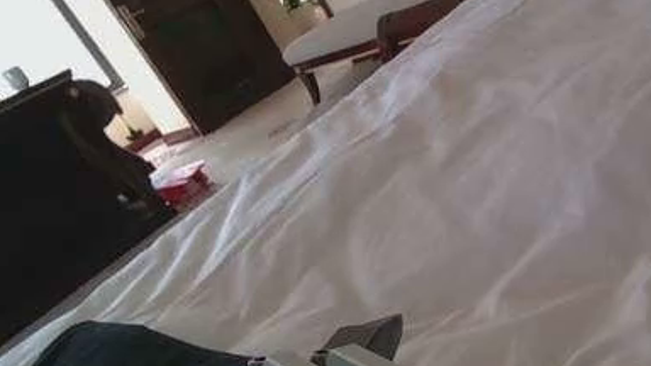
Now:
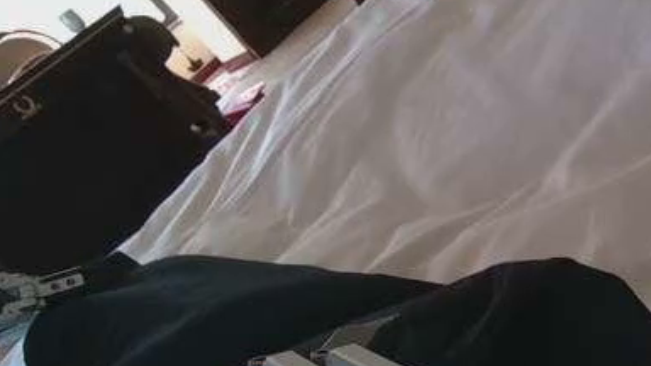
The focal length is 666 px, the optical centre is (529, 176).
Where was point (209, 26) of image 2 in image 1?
[155, 97]
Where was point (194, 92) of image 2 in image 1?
[130, 163]
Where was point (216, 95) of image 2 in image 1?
[150, 167]
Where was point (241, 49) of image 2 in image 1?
[185, 124]
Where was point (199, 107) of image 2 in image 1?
[131, 178]
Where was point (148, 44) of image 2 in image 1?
[91, 111]
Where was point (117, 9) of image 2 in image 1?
[67, 72]
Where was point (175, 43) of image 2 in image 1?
[118, 110]
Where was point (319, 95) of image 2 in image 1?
[280, 200]
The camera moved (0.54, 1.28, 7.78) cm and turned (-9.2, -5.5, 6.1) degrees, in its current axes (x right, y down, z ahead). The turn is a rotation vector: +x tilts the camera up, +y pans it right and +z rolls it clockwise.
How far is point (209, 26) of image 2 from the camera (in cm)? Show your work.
Match in image 1: (155, 97)
Lens distortion: small
With the camera's turn undone = (155, 97) rotated by (9.2, 5.5, -6.1) degrees = (215, 29)
Disparity in x = 215 - 209 = 6 px, too small to triangulate
Depth by eye: about 472.2 cm
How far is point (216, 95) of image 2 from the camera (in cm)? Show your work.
Match in image 1: (150, 167)
Lens distortion: small
With the camera's turn undone = (150, 167) rotated by (9.2, 5.5, -6.1) degrees = (223, 98)
Disparity in x = 223 - 216 = 7 px, too small to triangulate
Depth by eye: about 385.3 cm
